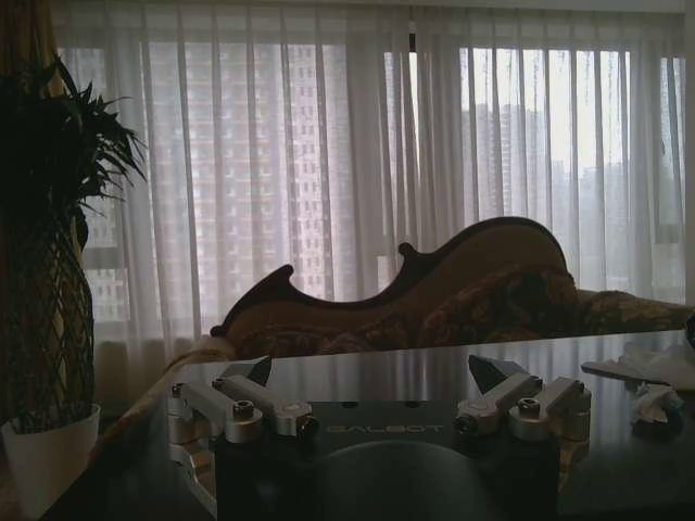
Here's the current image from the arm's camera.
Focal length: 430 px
Question: How far does the wads at (656, 403) lie from the point of view of this shot (centimeters)? No need to be exact. Write numbers in words.
Answer: forty-three centimetres

Question: Please compute the straight-line distance between the point at (48, 294) and the wads at (656, 403). I need it in centimeters. No need to be exact. Write numbers in words.
Answer: one hundred ninety-seven centimetres

Question: Tell me the distance from the camera to the point at (542, 47). I need it in centimeters. No need to be exact. Write numbers in words.
Answer: two hundred sixty-eight centimetres

Question: Camera-to-point at (153, 46) range (centimeters)? No need to be exact. Write numbers in words.
Answer: two hundred thirty-six centimetres

Question: From the camera, how far is the point at (48, 294) (centimeters)? No need to be exact. Write numbers in words.
Answer: one hundred seventy centimetres

Question: What distance separates the point at (494, 79) from the camera (centimeters)? No need to be exact. Write numbers in words.
Answer: two hundred sixty-five centimetres

